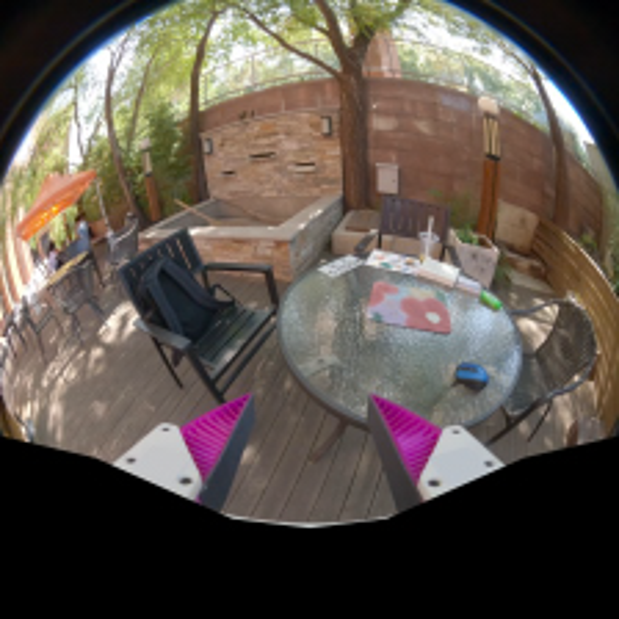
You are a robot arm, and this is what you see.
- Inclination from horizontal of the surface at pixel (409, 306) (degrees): 1°
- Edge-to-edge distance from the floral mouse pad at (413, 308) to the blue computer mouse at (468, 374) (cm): 14.0 centimetres
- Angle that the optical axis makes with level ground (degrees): 38°
